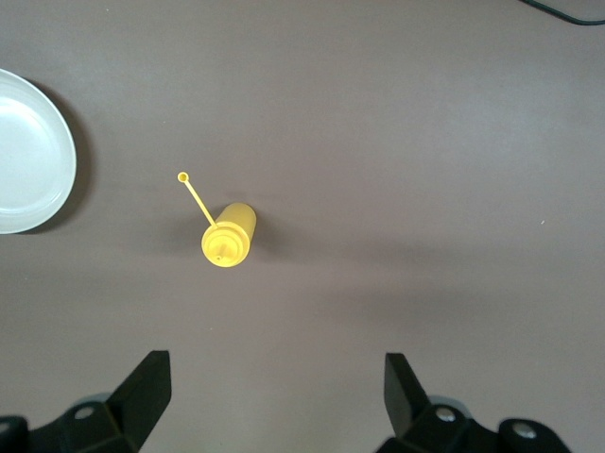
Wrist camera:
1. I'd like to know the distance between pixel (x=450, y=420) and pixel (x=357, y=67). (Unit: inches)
about 18.0 inches
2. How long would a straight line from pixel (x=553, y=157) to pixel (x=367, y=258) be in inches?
about 11.9 inches
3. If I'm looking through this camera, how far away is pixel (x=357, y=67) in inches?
about 18.6 inches
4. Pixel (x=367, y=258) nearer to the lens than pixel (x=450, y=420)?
nope
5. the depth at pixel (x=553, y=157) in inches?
about 20.4 inches
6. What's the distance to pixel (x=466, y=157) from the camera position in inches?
about 20.0 inches
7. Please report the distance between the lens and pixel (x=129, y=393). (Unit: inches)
about 4.6 inches
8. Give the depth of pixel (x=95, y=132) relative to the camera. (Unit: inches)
about 18.4 inches
